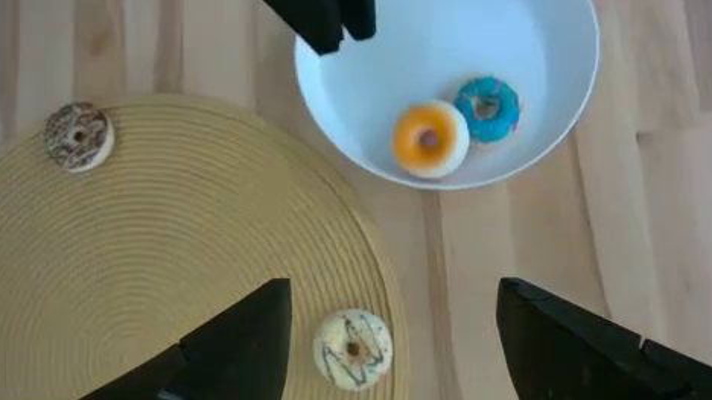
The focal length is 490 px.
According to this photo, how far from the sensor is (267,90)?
0.356 m

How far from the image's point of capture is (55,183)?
35.7 centimetres

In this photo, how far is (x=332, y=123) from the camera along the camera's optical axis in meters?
0.333

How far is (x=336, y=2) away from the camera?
0.671 feet

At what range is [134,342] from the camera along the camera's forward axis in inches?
13.02

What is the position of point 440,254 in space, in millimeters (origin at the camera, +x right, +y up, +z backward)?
(55, -36, -325)

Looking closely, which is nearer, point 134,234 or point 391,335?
point 391,335

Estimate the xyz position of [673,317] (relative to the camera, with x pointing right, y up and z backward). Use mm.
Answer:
(199, -73, -304)

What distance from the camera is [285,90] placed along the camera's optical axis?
35.5 centimetres

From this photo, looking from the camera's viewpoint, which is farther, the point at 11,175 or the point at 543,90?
the point at 11,175

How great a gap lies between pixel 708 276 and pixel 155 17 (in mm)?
420

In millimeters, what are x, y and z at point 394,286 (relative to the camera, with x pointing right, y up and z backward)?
(25, -57, -323)

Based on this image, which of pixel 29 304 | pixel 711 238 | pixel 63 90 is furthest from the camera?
pixel 63 90

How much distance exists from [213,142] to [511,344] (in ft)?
0.964

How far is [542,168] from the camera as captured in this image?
0.329m

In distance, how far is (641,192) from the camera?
0.320m

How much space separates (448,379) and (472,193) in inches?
4.77

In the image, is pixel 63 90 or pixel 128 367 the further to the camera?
pixel 63 90

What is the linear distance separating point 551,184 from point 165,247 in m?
0.265

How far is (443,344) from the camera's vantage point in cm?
31.4

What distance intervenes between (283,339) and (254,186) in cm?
25.6

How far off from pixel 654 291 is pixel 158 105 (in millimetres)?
358

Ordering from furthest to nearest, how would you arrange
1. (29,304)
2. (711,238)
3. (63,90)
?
(63,90), (29,304), (711,238)
